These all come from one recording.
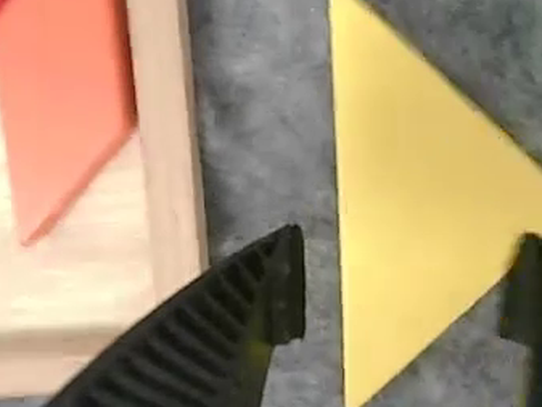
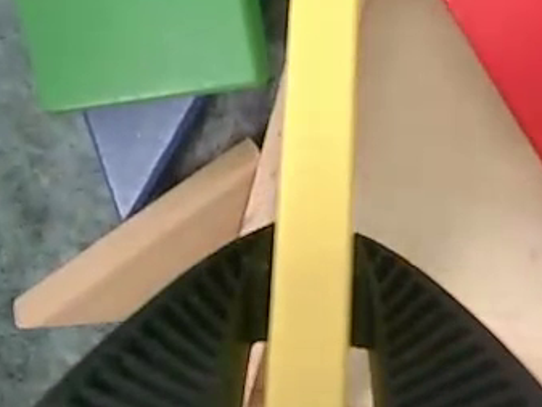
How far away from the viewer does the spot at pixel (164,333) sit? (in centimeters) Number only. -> 10.0
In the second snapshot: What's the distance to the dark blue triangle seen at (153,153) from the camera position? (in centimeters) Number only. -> 12.7
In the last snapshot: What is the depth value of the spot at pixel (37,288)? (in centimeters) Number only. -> 13.1
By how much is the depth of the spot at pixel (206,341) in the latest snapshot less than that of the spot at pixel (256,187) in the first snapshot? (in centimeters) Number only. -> 6.3
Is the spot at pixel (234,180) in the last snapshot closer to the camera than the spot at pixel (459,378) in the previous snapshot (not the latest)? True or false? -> True.
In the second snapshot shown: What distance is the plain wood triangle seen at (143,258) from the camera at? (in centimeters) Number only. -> 12.9
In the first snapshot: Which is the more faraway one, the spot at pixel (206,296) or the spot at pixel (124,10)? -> spot at pixel (124,10)
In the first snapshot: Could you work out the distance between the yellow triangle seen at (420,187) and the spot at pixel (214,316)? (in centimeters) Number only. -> 5.9
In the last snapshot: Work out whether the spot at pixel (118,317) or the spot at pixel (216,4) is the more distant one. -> spot at pixel (118,317)
